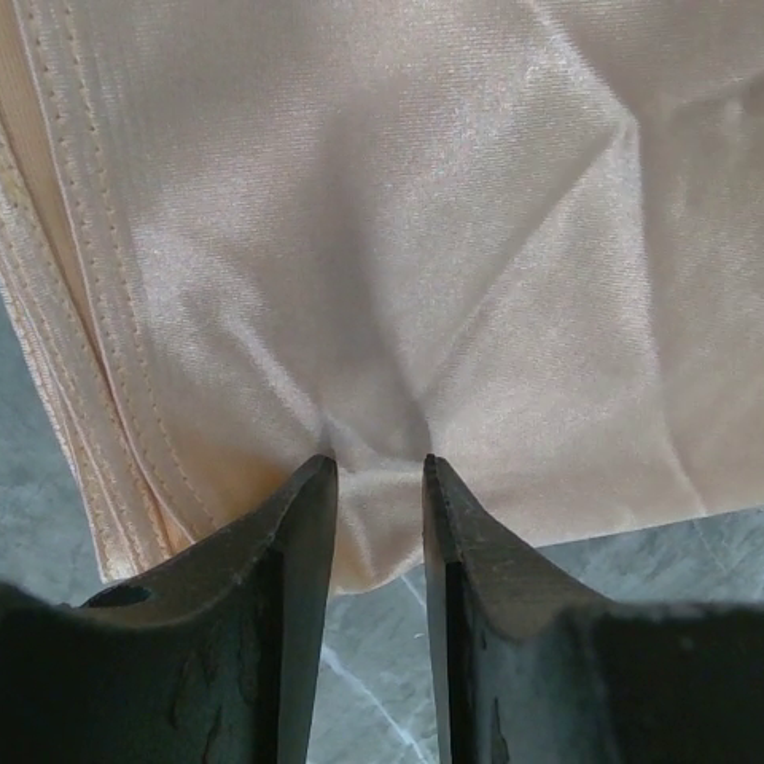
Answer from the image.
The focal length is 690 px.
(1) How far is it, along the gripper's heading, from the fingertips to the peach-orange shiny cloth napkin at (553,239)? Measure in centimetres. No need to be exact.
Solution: 3 centimetres.
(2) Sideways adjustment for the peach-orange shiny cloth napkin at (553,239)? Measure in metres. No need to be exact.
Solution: Something like 0.04 metres to the right.
